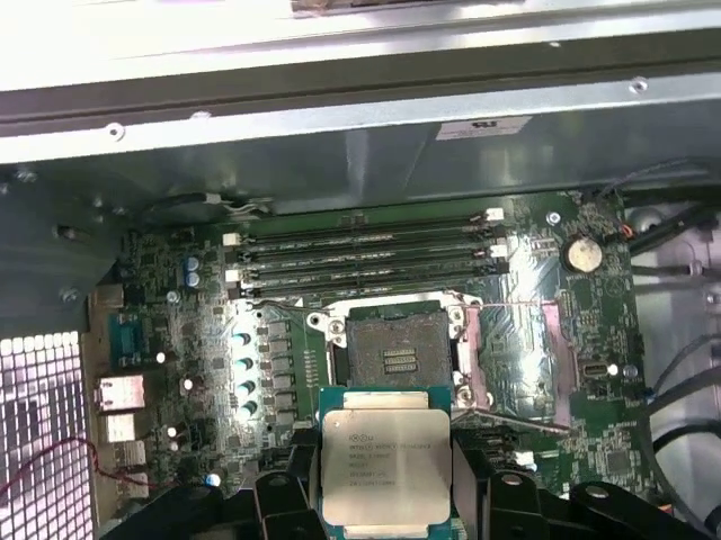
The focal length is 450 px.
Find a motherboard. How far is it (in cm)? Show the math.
Pixel: (497, 300)
Endpoints: (111, 369), (641, 340)
Size in the image = sqrt((641 - 111)^2 + (369 - 340)^2) = 531 px
Real size ≈ 30.4 cm
Depth = focal length * real size / size in the image = 450 * 30.4 / 531 = 25.8 cm
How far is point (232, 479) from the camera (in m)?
0.259
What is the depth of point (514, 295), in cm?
26.4
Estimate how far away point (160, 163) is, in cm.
16.0
